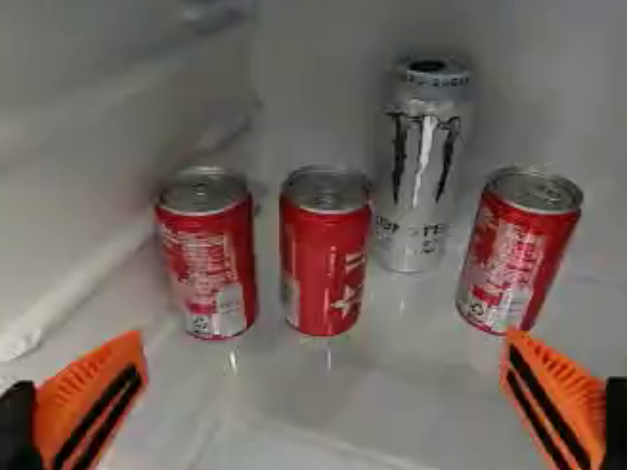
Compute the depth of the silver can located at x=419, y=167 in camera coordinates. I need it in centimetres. That's 30.8 cm.
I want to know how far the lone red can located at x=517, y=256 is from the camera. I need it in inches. Estimated at 10.8 in.
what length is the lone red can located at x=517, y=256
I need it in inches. Somewhere around 4.4 in.
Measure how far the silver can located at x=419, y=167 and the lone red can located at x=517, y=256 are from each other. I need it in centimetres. It's about 8.6 cm.
